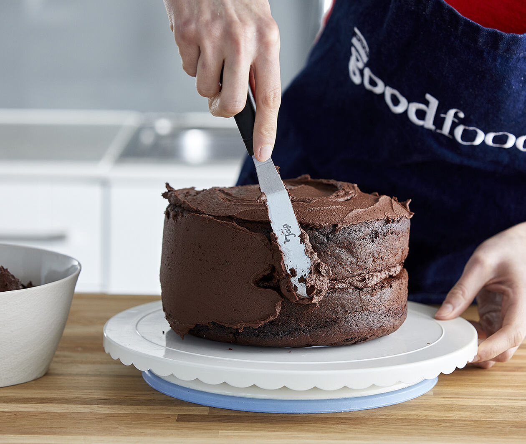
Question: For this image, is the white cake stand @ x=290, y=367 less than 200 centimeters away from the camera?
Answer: Yes.

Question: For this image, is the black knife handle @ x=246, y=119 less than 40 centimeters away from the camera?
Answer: No.

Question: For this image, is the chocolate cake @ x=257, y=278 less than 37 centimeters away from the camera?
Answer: No.

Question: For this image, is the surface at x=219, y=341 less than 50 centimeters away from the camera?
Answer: No.

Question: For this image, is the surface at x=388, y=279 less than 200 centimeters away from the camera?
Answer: Yes.

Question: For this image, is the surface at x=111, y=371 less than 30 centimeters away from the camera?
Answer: No.

